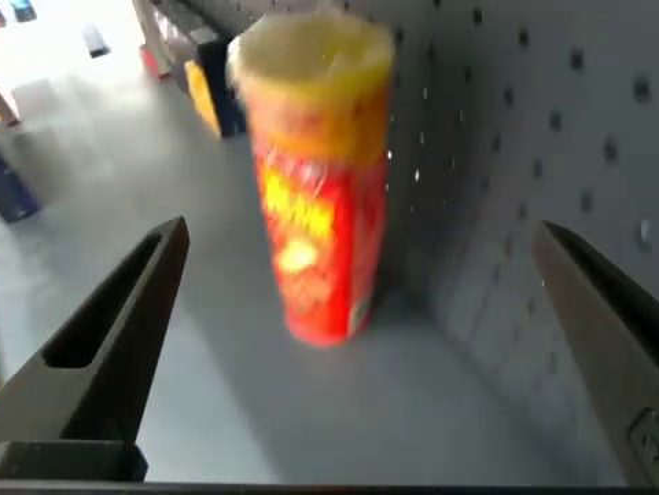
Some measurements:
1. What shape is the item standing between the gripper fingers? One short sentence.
It's a tall cylinder.
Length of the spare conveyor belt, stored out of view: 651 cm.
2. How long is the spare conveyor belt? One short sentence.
The spare conveyor belt is 651 cm long.
3. How big is the depth gap between point (61, 303) and point (235, 384)?
0.048 meters more distance.
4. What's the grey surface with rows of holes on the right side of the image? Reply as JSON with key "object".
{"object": "perforated panel"}
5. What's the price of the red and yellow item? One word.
Unknown
